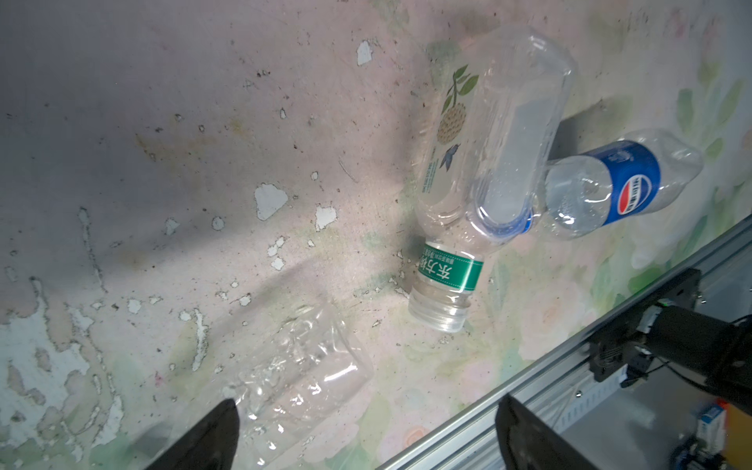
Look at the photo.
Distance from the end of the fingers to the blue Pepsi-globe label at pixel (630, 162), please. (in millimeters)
About 233 millimeters.

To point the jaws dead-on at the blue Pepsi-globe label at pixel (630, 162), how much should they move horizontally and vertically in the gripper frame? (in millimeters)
185 millimeters right; 57 millimeters up.

